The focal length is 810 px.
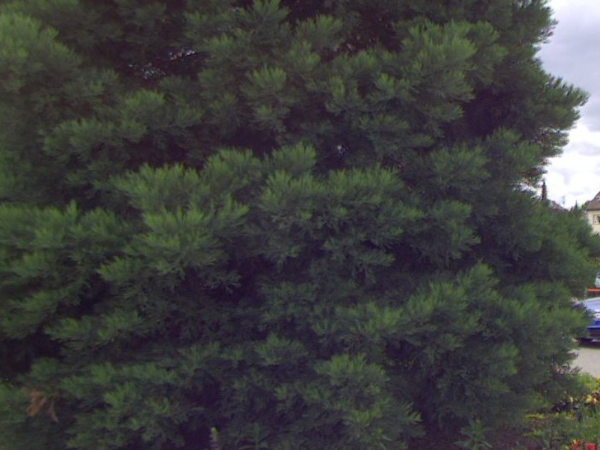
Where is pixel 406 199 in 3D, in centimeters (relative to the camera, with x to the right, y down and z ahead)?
(66, -15, 495)

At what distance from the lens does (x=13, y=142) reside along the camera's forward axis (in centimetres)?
514

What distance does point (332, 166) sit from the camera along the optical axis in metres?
4.71

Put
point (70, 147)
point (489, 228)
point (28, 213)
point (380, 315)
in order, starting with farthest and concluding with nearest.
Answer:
point (489, 228), point (70, 147), point (28, 213), point (380, 315)

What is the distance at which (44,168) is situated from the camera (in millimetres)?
5074

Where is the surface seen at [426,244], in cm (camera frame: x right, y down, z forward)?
(80, 11, 506)

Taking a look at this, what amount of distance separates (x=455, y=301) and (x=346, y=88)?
135 cm

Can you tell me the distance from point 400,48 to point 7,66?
2.18 m

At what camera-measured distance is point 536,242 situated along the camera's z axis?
5611mm

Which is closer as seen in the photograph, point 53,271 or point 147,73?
point 53,271

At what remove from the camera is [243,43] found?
5.00 metres

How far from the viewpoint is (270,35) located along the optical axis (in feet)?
16.7

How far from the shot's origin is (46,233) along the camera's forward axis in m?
4.50

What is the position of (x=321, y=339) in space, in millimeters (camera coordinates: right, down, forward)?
(131, 637, 4708)

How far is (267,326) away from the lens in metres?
4.68

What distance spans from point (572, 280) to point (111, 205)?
3.25m

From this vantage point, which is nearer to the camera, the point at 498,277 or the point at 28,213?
the point at 28,213

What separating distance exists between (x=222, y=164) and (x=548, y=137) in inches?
137

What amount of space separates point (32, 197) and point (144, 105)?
833 mm

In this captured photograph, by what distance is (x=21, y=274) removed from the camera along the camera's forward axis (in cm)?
482

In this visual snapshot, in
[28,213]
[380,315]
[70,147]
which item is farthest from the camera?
[70,147]

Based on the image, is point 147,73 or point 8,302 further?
point 147,73

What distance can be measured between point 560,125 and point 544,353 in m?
1.89
